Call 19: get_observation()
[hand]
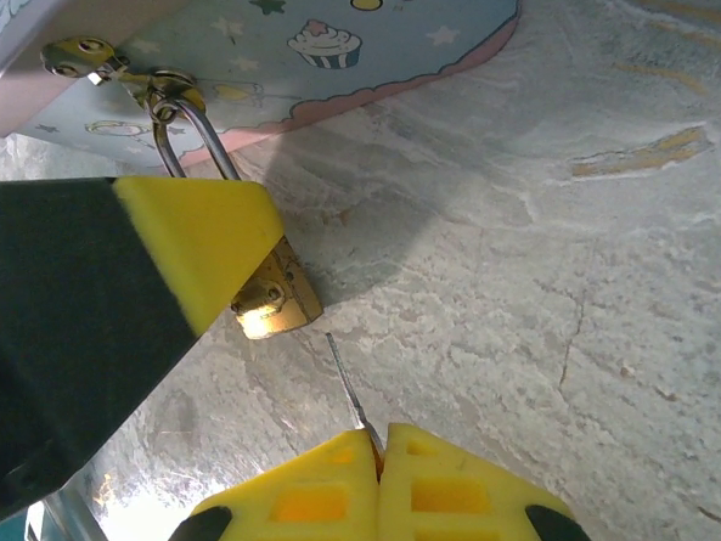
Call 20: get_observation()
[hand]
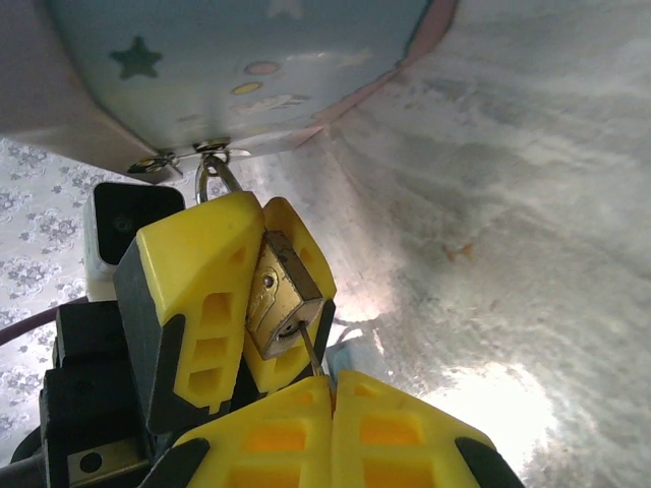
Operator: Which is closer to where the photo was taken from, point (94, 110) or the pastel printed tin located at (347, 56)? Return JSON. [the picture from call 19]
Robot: {"estimate": "pastel printed tin located at (347, 56)"}
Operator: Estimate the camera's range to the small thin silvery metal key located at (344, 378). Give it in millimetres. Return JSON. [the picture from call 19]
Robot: {"estimate_mm": 136}
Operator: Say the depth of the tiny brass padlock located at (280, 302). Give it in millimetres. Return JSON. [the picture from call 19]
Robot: {"estimate_mm": 134}
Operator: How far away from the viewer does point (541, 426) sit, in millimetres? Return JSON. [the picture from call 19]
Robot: {"estimate_mm": 100}
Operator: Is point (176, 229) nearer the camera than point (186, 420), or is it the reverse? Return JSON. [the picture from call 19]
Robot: {"estimate": "point (176, 229)"}
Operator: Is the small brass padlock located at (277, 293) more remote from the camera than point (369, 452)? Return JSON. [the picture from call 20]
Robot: {"estimate": true}
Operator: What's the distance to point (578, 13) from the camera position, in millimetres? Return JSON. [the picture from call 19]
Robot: {"estimate_mm": 103}
